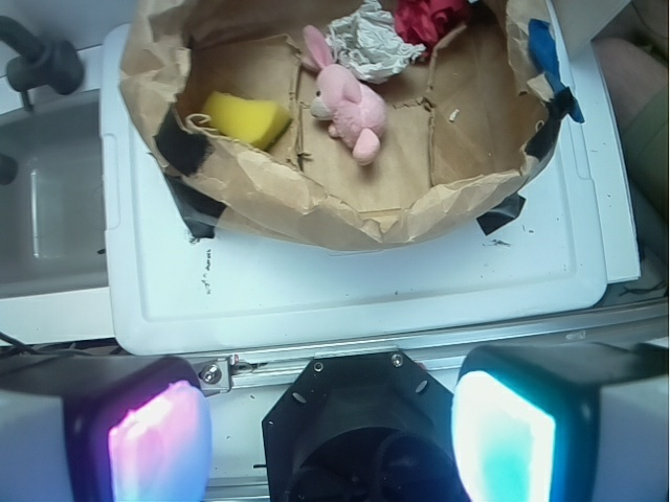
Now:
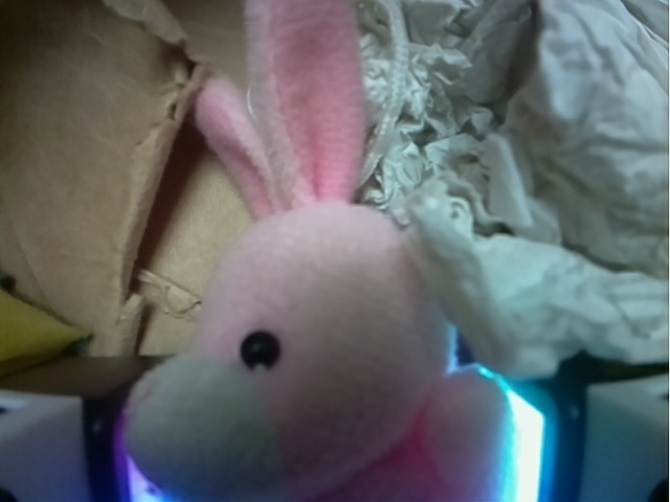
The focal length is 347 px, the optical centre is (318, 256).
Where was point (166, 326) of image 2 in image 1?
[305, 109]
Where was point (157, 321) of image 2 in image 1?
[302, 109]
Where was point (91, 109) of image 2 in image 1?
[269, 72]
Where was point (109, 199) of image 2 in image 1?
[282, 89]
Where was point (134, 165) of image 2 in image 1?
[285, 80]
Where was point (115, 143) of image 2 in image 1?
[279, 77]
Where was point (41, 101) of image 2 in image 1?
[255, 74]
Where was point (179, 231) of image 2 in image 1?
[300, 90]
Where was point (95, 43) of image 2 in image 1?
[263, 57]
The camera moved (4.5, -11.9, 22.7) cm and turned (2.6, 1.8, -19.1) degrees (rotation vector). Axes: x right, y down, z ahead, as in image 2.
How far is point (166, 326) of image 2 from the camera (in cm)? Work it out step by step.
Match in image 1: (305, 109)
Lens distortion: small
Corrected for the turn = (305, 109) rotated by (-2.6, -1.8, 19.1) degrees = (340, 129)
Shift in y = 129 − 326 = -197 px
Pixels from centre = 129 − 256 = -127 px
Depth = (focal length × move down − pixels from centre × move ahead) ÷ shift = (347 × (-11.9) − (-127) × 22.7) ÷ (-197) = (-4129.3 − (-2882.9)) ÷ (-197) = -1246.4 ÷ (-197) = 6.3 cm
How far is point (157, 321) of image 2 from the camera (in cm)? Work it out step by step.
Match in image 1: (302, 109)
Lens distortion: small
Corrected for the turn = (302, 109) rotated by (-2.6, -1.8, 19.1) degrees = (337, 128)
Shift in y = 128 − 321 = -193 px
Pixels from centre = 128 − 256 = -128 px
Depth = (focal length × move down − pixels from centre × move ahead) ÷ shift = (347 × (-11.9) − (-128) × 22.7) ÷ (-193) = (-4129.3 − (-2905.6)) ÷ (-193) = -1223.7 ÷ (-193) = 6.3 cm
